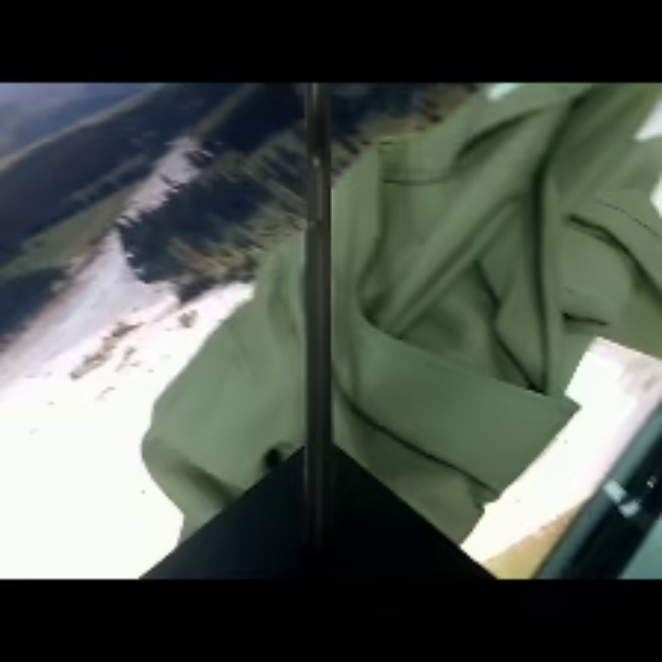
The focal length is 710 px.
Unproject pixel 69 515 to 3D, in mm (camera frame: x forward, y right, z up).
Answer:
(426, -144, -104)

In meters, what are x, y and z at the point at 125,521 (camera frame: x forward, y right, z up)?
(0.425, -0.110, -0.107)

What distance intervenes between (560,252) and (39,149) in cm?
40.4

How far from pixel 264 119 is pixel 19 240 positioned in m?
0.220

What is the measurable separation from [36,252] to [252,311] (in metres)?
0.172

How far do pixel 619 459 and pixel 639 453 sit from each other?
0.016 meters

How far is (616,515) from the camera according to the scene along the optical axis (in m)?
0.456

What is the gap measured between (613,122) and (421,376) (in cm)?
26.5

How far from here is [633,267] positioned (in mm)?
495

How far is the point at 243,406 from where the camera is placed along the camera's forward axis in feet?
1.419

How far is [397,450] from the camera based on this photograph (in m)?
0.436

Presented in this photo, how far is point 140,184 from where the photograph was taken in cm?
55.1

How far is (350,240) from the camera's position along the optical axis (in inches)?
17.56

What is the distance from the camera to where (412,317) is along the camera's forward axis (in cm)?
46.8

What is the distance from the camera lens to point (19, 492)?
432mm

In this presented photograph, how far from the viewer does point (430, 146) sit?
1.588 feet

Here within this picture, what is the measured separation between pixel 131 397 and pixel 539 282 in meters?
0.283

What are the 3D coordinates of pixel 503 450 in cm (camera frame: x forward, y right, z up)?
(42.8, 11.7, -6.5)
